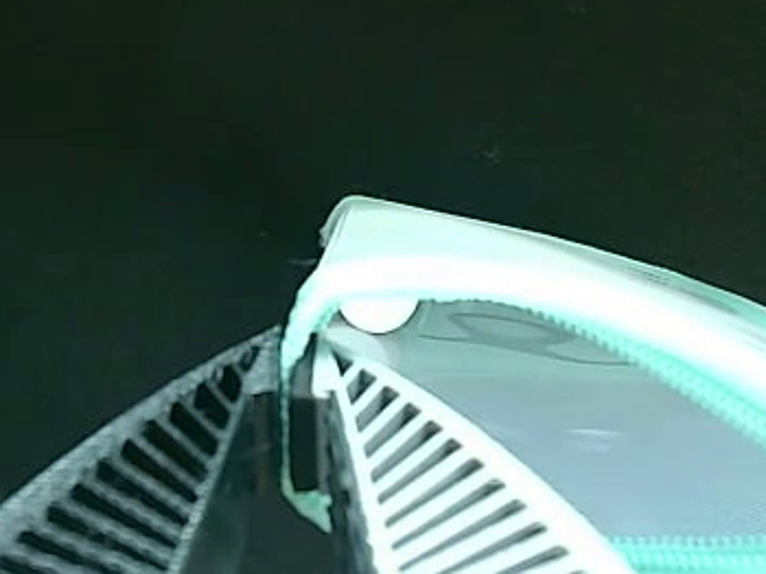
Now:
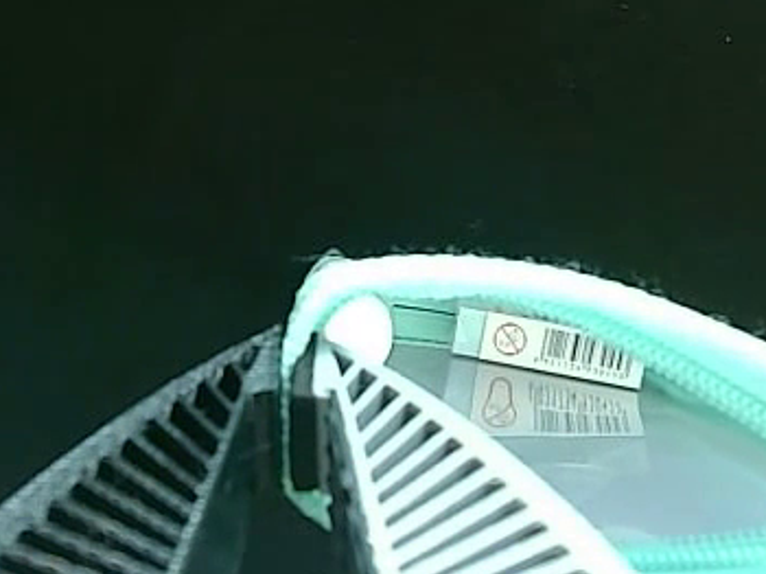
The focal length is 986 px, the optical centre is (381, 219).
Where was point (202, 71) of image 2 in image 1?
[210, 16]
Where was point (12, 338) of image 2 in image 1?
[39, 287]
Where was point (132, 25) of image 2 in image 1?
out of view
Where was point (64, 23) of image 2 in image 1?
out of view
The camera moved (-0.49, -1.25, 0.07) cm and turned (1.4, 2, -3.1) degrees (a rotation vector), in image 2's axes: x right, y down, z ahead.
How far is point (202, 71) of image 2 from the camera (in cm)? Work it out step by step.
Same point in image 1: (210, 16)
Lens distortion: small
With the camera's turn undone = (210, 16) rotated by (-1.4, -2, 3.1) degrees = (186, 30)
Disparity in y = 30 − 71 = -41 px
Pixels from centre = 30 − 219 = -189 px
Depth = (focal length × move down − pixels from centre × move ahead) ÷ disparity = (986 × (-1.25) − (-189) × 0.07) ÷ (-41) = (-1232.5 − (-13.23)) ÷ (-41) = -1219.27 ÷ (-41) = 29.7 cm
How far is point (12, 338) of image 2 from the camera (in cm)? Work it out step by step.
Same point in image 1: (39, 287)
Lens distortion: small
With the camera's turn undone = (39, 287) rotated by (-1.4, -2, 3.1) degrees = (-5, 292)
Disparity in y = 292 − 338 = -46 px
Pixels from centre = 292 − 219 = 73 px
Depth = (focal length × move down − pixels from centre × move ahead) ÷ disparity = (986 × (-1.25) − 73 × 0.07) ÷ (-46) = (-1232.5 − 5.11) ÷ (-46) = -1237.61 ÷ (-46) = 26.9 cm
